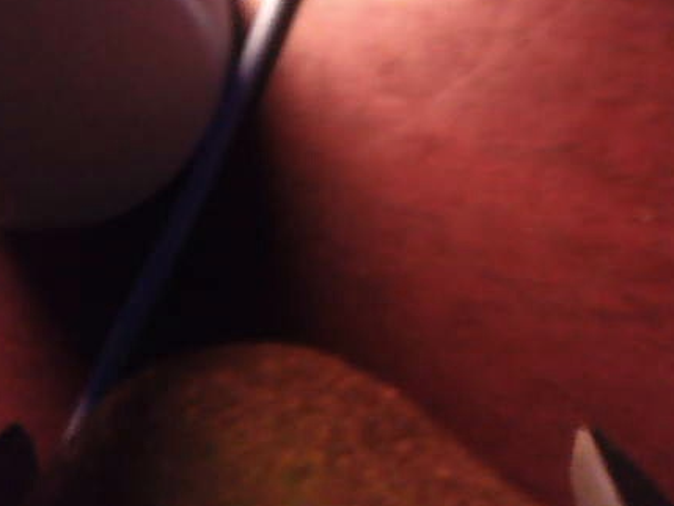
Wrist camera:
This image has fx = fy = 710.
Operator: Is the gripper more to the left than the white bottle at x=11, y=13 is?
Robot: no
Operator: Can you tell me the distance from the gripper's fingers to the brown fuzzy kiwi at x=310, y=443? Report lengths in cm.
Robot: 1.2
Operator: Based on the hand-eye camera, up or down to aim at the white bottle at x=11, y=13?
Robot: up
Operator: Let me know the depth of the white bottle at x=11, y=13. Report lengths in cm.
Robot: 7.9
